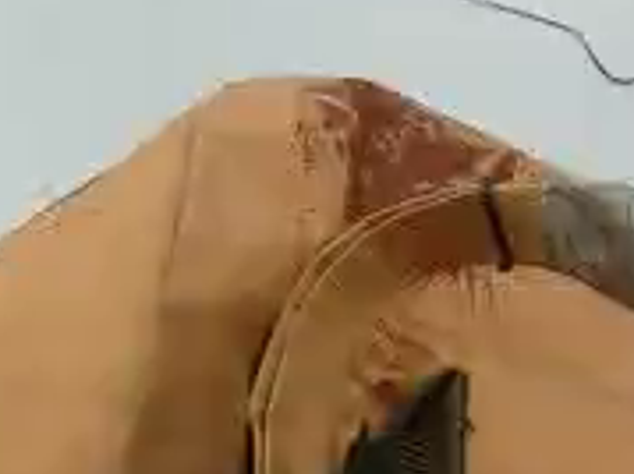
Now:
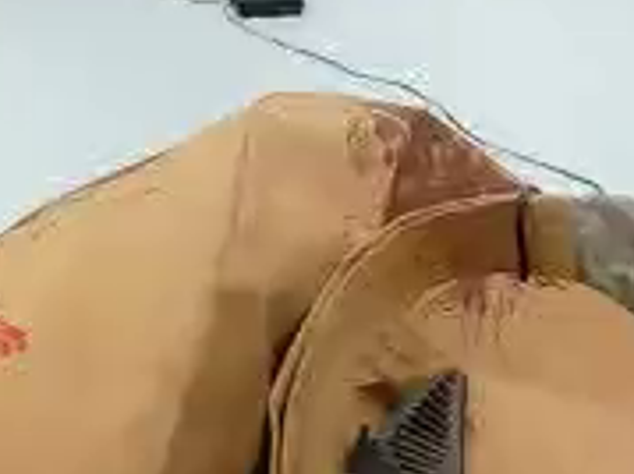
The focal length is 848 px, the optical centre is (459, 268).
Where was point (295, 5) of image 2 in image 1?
out of view
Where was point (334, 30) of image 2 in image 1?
out of view
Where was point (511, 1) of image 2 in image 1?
out of view
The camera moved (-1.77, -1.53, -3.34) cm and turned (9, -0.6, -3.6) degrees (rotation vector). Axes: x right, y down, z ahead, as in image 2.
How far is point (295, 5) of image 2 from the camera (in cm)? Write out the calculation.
Match in image 1: out of view, so can't triangulate
Depth ≈ 236.9 cm
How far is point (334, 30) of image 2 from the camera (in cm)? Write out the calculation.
Match in image 1: out of view, so can't triangulate
Depth ≈ 232.4 cm
